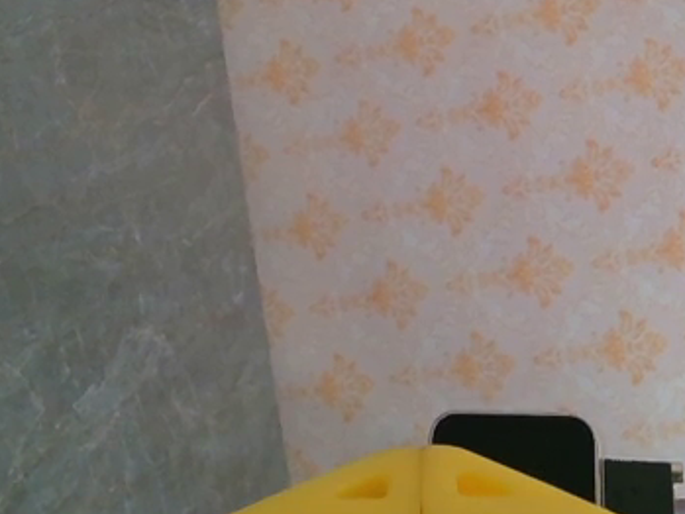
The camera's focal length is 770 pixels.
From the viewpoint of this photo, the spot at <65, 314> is 41 cm away.
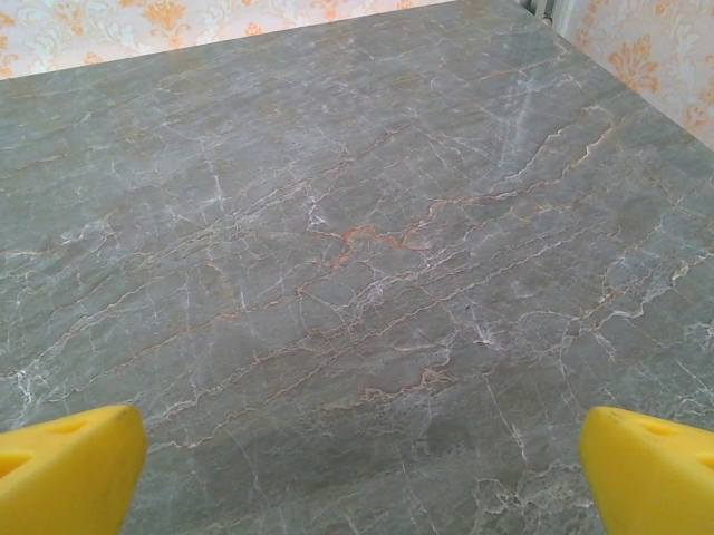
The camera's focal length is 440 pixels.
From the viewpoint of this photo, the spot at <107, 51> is 38 cm away.
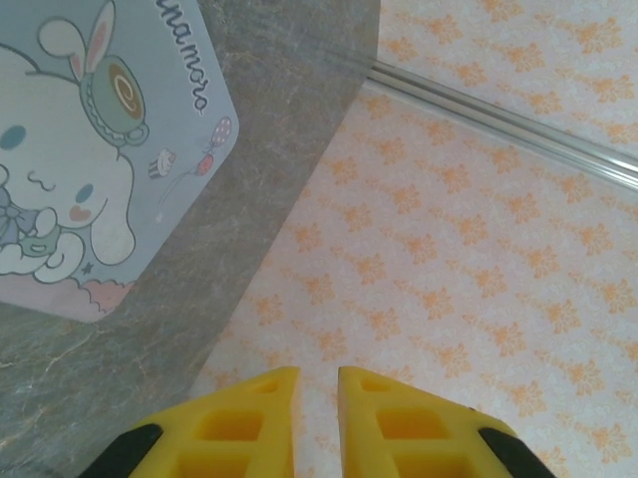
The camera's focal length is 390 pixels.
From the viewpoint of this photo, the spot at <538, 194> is 67 cm away.
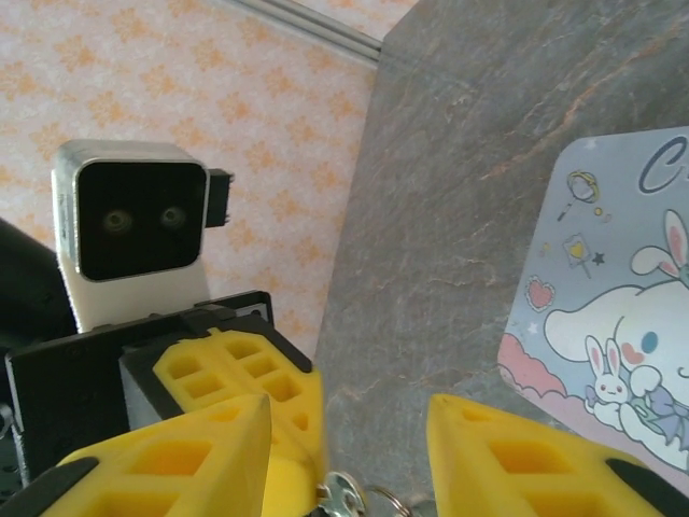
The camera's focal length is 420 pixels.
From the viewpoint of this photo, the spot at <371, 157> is 67 cm away.
